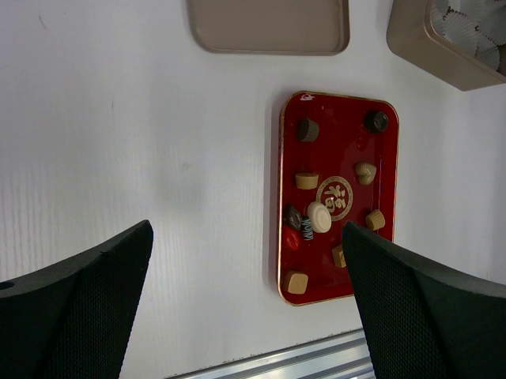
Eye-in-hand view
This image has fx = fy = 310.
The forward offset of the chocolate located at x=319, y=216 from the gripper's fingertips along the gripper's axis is 4.9 in.
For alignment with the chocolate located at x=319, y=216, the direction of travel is right.
